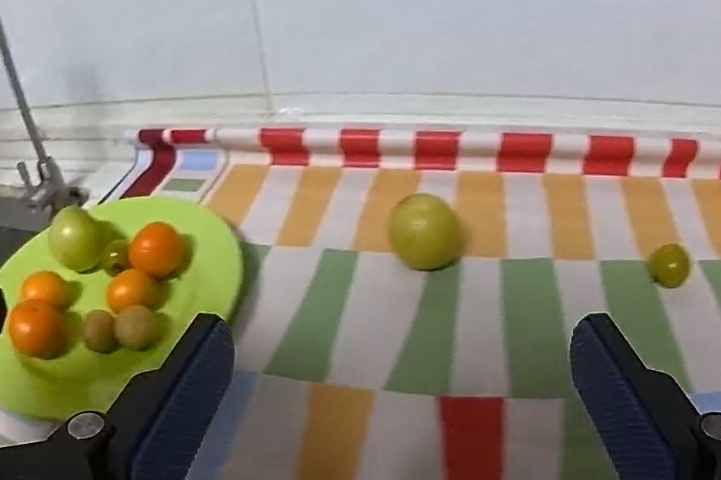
[request] Say someone nudges the green apple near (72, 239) straight away from the middle of the picture. Would it slide left or right?
[reply] left
[request] Using column numbers that increase to the right, is the column of the green apple the bigger number compared with the tiny green-yellow fruit near (425, 227)?
[reply] no
